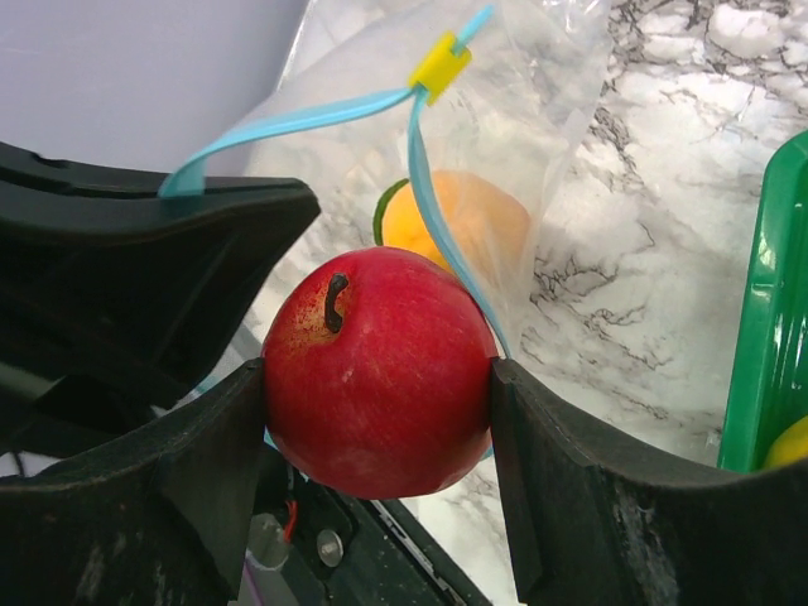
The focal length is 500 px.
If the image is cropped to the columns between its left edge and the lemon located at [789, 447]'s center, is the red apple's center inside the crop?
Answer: yes
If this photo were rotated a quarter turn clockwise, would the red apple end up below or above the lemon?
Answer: above
